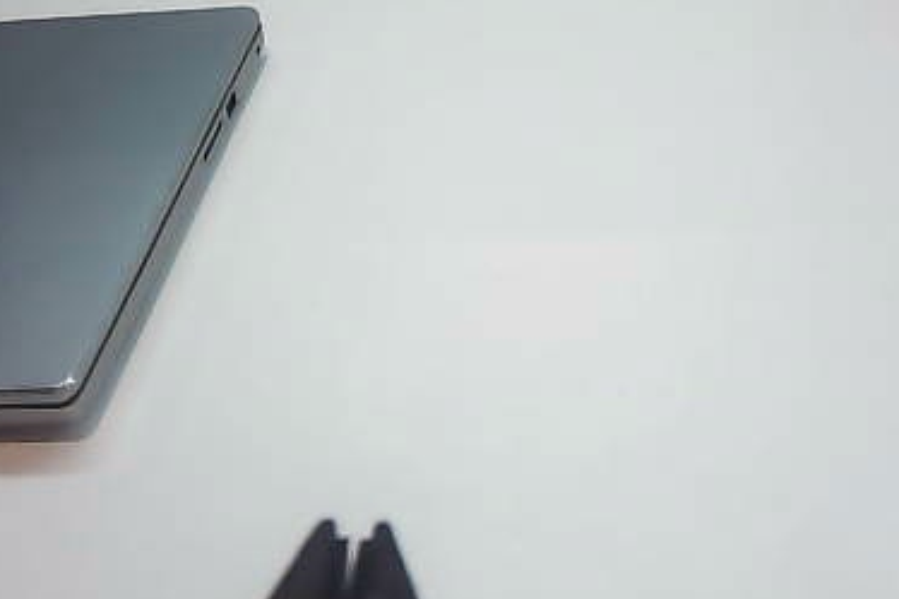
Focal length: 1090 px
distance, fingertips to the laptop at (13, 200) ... 30.5 cm
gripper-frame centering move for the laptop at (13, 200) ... left: 14.5 cm, down: 12.6 cm
